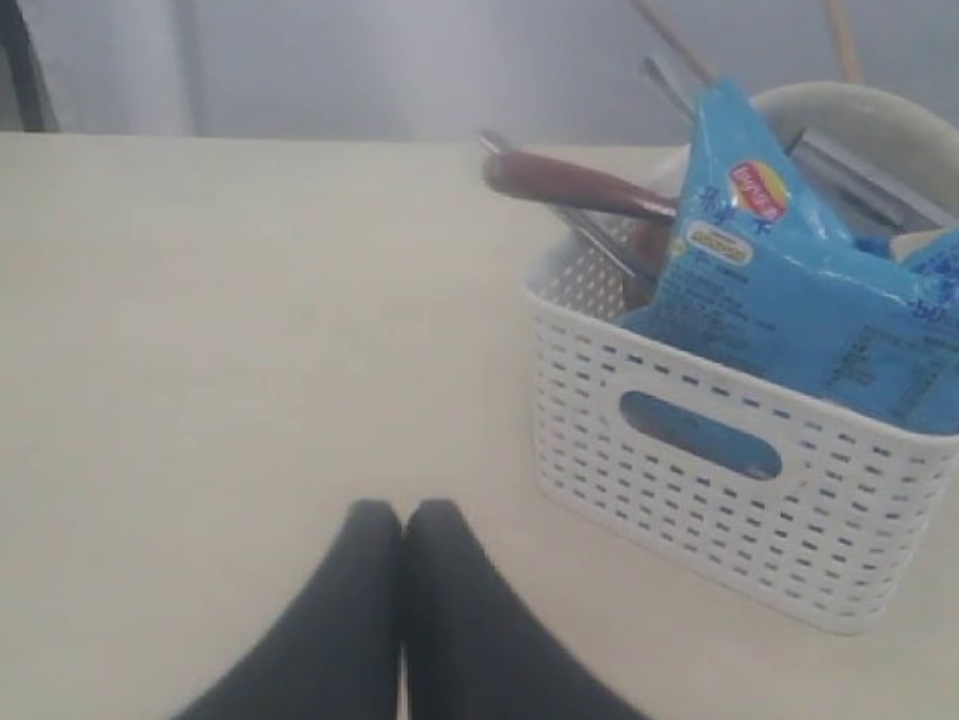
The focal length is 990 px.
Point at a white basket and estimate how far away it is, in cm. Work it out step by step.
Pixel: (816, 542)
Edge pixels: (535, 393), (941, 492)
Size in the image = √((941 - 535)² + (492 - 393)²) = 418 px
Physical size ≈ 13.2 cm
Distance = focal length × physical size / size in the image = 990 × 13.2 / 418 = 31.3 cm
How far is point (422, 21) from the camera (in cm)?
95.1
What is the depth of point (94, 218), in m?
0.61
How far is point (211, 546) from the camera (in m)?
0.38
